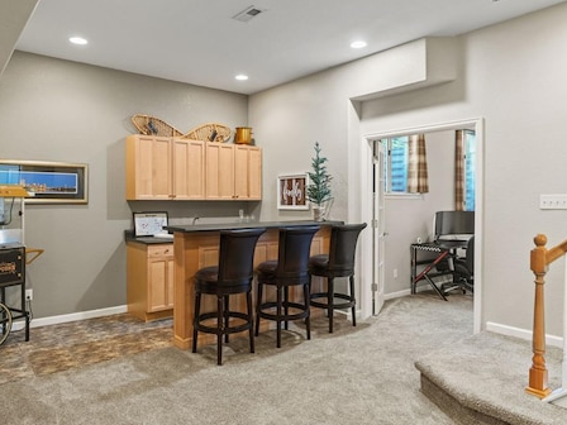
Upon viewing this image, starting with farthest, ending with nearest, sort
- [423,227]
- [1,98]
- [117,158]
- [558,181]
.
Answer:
[423,227] > [117,158] > [1,98] > [558,181]

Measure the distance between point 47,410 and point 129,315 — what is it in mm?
2346

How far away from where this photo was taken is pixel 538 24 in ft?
11.5

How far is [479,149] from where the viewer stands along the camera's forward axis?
391cm

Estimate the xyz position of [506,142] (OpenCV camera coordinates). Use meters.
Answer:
(1.94, -0.62, 3.75)

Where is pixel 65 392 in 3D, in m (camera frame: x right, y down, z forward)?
(-1.53, 1.26, 2.96)

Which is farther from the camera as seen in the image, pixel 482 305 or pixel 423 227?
pixel 423 227

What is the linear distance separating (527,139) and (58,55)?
15.4 ft

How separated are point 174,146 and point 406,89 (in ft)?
9.17

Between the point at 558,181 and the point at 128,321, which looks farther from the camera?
the point at 128,321

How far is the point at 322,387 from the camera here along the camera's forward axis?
3.11 meters

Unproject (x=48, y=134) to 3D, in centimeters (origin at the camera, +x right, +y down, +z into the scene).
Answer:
(-260, -86, 457)

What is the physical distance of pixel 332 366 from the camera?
11.5ft

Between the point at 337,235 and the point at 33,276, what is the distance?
3.25 m

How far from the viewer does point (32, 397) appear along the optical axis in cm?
287

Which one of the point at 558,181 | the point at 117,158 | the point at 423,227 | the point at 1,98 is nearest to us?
the point at 558,181

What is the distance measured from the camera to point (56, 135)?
462 centimetres

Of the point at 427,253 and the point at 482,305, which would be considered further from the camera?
the point at 427,253

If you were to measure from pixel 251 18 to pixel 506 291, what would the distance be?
325 cm

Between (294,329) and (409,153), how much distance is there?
3253mm

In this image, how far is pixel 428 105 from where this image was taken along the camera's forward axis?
432 cm

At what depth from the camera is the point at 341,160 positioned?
5.00m

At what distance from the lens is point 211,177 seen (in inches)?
220
